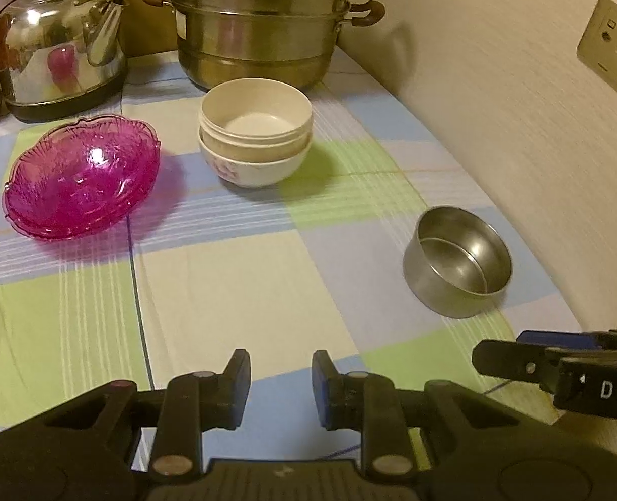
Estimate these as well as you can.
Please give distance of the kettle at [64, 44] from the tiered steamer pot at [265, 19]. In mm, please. roughly 287 mm
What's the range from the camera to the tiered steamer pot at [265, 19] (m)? roughly 0.424 m
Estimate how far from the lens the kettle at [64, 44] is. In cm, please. roughly 38.6 cm
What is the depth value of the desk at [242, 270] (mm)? roughly 347 mm
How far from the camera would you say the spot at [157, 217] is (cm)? roughly 37.0 cm
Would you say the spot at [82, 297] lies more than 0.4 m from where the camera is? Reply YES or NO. NO
